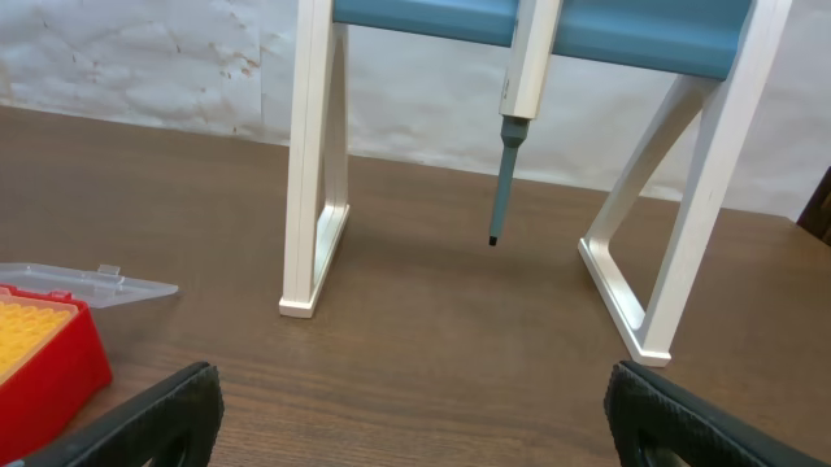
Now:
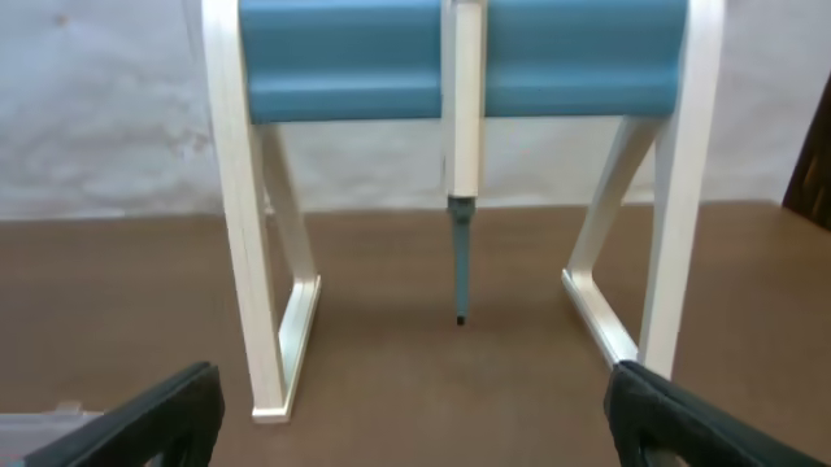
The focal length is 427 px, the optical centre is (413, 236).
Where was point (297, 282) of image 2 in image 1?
[329, 204]
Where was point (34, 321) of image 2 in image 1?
[74, 200]
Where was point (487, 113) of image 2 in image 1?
[554, 50]
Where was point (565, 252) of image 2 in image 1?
[584, 226]
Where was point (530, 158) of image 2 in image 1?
[563, 136]
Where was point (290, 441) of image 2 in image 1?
[311, 334]
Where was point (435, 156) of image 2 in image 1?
[473, 118]
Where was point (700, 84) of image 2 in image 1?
[759, 52]
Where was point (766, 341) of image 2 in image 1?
[765, 330]
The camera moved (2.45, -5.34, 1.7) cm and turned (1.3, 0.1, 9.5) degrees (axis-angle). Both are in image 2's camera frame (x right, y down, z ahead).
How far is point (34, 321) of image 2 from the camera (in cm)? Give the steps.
In image 1: (74, 200)
Lens distortion: small
Corrected for the turn = (74, 200) rotated by (-1.3, -0.1, -9.5) degrees = (72, 266)
Disparity in y = 266 − 321 = -55 px
Pixels from centre = 266 − 236 = 30 px
Depth = (focal length × move down − pixels from centre × move ahead) ÷ disparity = (427 × (-5.34) − 30 × 1.7) ÷ (-55) = (-2280.18 − 51) ÷ (-55) = -2331.18 ÷ (-55) = 42.4 cm
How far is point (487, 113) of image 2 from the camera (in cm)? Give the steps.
In image 1: (554, 50)
Lens distortion: small
Corrected for the turn = (554, 50) rotated by (-1.3, -0.1, -9.5) degrees = (520, 41)
Disparity in y = 41 − 113 = -72 px
Pixels from centre = 41 − 236 = -195 px
Depth = (focal length × move down − pixels from centre × move ahead) ÷ disparity = (427 × (-5.34) − (-195) × 1.7) ÷ (-72) = (-2280.18 − (-331.5)) ÷ (-72) = -1948.68 ÷ (-72) = 27.1 cm
